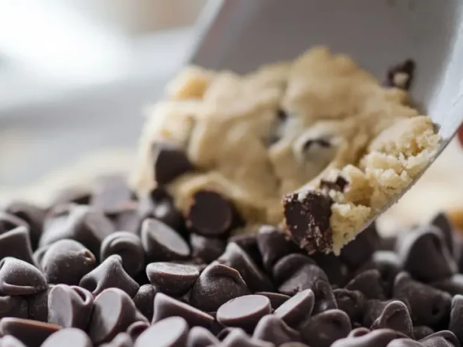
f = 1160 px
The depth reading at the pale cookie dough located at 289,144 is 0.208 m.
